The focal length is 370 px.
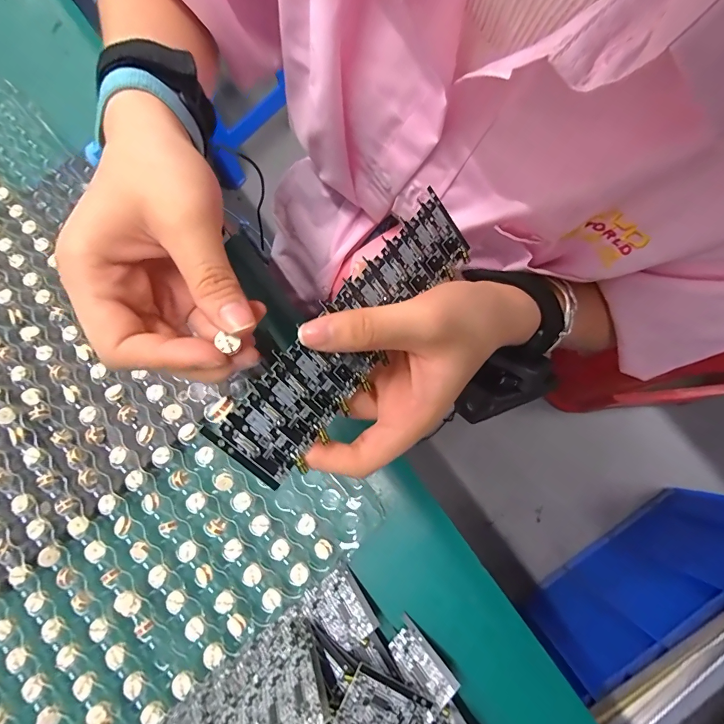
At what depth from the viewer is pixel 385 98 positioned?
219 millimetres

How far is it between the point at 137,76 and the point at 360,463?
0.206 meters

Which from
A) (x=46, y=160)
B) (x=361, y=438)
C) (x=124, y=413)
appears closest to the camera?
(x=361, y=438)

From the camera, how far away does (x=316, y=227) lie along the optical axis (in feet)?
1.374

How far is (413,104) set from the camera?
21.0 centimetres

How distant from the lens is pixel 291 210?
43.7cm

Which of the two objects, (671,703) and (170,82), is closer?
(170,82)

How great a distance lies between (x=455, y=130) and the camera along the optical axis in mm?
207

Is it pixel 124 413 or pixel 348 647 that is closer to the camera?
pixel 348 647

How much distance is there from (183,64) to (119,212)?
110 millimetres

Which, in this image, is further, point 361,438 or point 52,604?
point 52,604

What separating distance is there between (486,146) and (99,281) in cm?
19.8

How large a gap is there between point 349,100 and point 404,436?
21.1 centimetres

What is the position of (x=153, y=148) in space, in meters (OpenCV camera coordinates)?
(-0.088, -0.090, 0.156)

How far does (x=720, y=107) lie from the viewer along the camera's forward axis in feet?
0.426

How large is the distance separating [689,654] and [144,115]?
2.621 feet

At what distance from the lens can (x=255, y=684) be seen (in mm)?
198

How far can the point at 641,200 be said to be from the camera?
171 mm

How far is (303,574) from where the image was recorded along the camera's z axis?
0.214m

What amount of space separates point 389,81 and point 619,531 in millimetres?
1033

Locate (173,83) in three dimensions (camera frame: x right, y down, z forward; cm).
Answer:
(-9.6, -14.2, 19.0)

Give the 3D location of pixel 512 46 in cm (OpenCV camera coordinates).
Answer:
(6.7, -14.0, 16.5)

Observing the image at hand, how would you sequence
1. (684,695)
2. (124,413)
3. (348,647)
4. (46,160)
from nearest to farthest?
1. (348,647)
2. (124,413)
3. (46,160)
4. (684,695)
